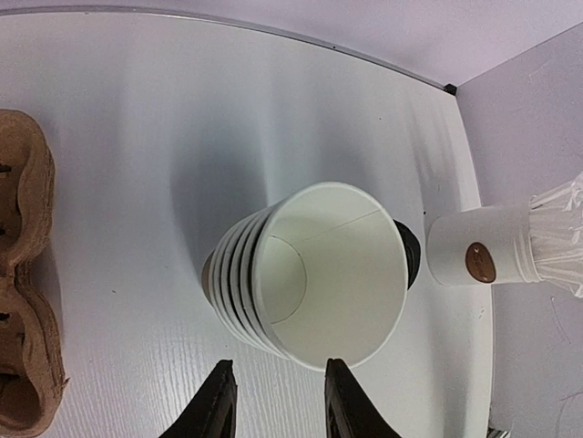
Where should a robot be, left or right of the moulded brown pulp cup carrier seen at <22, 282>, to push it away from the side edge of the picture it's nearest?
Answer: left
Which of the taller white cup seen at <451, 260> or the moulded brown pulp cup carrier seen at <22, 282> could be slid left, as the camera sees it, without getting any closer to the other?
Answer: the moulded brown pulp cup carrier
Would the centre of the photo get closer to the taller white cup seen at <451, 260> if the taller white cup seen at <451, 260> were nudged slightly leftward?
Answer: yes
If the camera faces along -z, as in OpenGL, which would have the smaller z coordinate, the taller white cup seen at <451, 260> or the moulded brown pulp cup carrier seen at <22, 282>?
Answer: the taller white cup
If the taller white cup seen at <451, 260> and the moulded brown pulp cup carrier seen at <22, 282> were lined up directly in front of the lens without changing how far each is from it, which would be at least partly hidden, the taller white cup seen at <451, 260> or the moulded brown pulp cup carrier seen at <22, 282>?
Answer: the taller white cup
